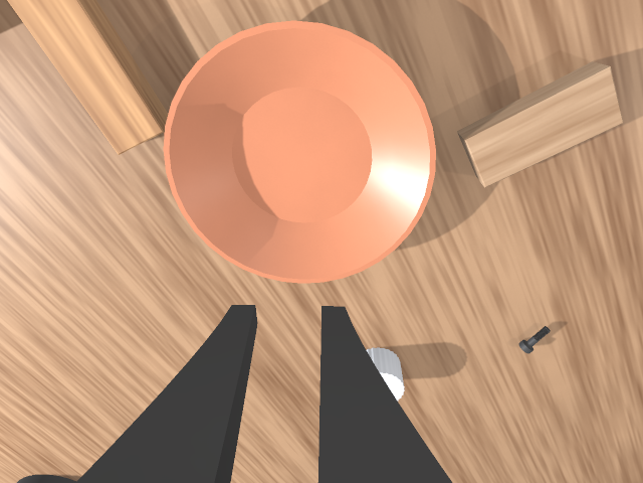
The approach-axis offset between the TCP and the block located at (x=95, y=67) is 126mm.
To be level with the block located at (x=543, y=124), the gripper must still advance 118mm.
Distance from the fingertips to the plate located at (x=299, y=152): 134mm.
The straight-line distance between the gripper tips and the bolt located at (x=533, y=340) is 238mm.
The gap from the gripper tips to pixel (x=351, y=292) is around 168mm.
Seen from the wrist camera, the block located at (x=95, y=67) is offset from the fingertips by 102mm to the left.
